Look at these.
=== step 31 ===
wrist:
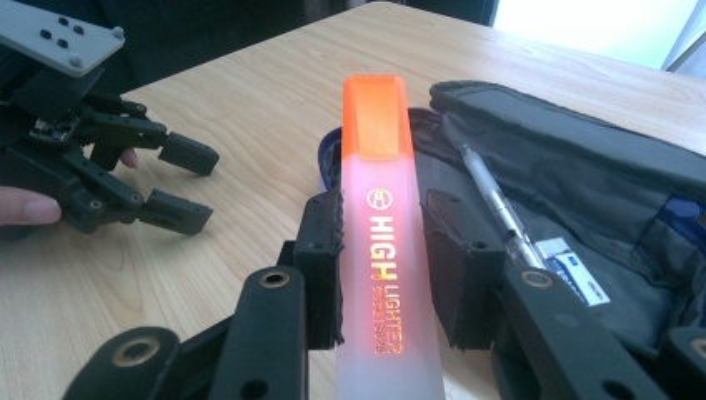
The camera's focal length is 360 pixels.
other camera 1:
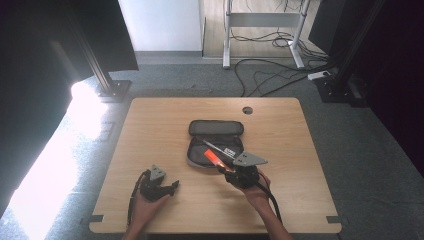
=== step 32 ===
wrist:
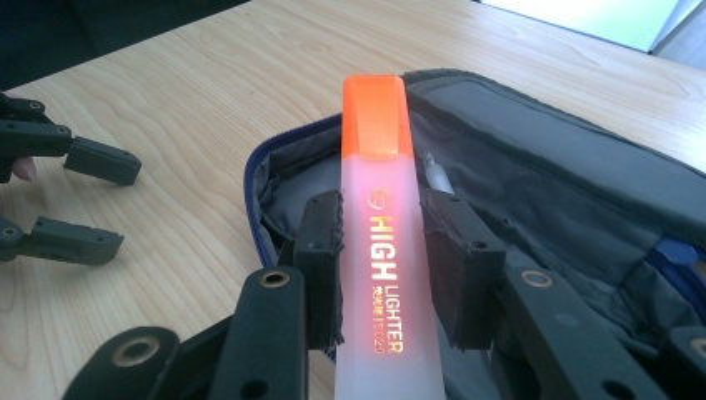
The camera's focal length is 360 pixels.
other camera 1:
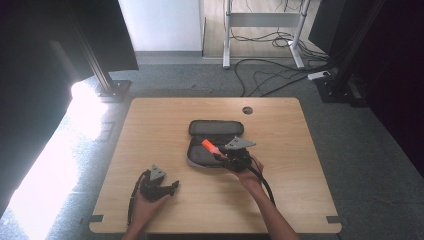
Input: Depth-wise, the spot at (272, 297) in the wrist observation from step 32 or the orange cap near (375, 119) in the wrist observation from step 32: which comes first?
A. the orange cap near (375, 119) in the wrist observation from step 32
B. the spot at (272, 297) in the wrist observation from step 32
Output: B
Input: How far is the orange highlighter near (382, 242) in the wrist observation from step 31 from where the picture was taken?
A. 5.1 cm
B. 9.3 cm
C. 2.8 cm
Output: B
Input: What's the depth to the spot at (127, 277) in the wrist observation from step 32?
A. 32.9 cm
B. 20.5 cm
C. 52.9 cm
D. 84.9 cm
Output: B
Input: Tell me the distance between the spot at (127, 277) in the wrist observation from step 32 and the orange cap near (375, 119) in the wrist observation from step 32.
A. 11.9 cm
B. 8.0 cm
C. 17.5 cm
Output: C
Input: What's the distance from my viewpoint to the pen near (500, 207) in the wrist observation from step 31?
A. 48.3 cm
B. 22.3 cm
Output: B
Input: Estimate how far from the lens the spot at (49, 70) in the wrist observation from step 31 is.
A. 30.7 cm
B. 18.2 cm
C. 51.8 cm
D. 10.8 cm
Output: B
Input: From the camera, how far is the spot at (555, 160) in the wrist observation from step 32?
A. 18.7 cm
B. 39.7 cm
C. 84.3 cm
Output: A
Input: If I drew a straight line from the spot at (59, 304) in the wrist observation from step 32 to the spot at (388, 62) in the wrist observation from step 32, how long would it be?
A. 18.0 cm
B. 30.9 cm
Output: B
